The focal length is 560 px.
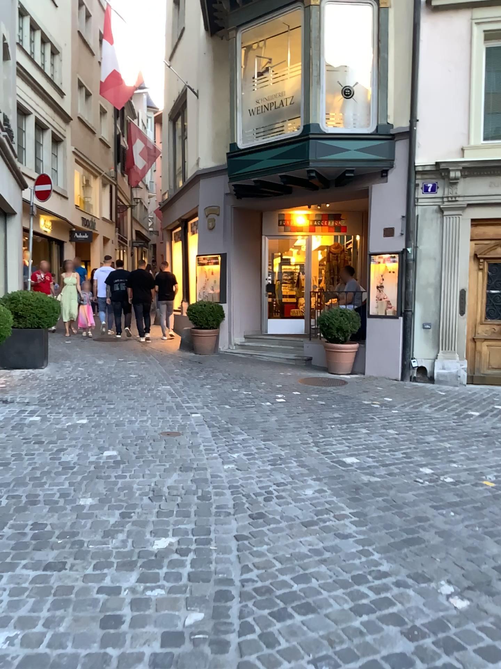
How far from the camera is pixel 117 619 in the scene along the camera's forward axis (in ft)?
7.04

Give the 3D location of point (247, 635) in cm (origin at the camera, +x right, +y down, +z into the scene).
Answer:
(-1, 114, 207)

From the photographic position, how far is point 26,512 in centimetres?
312

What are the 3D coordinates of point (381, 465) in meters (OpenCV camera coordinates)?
(0.99, 1.03, 4.16)

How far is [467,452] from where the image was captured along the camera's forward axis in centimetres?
457

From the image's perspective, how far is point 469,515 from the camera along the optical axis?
128 inches

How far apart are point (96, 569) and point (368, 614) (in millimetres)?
1199

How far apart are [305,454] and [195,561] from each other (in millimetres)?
1899

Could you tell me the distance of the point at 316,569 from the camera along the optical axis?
100 inches

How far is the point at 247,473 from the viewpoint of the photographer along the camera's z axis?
3.90 metres

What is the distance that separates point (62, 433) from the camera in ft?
15.2

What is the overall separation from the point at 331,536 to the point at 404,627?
0.80m

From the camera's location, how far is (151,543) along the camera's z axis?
9.16 ft

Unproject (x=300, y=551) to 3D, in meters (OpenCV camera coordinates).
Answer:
(0.25, 1.10, 2.72)

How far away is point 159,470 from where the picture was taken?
3.91 m
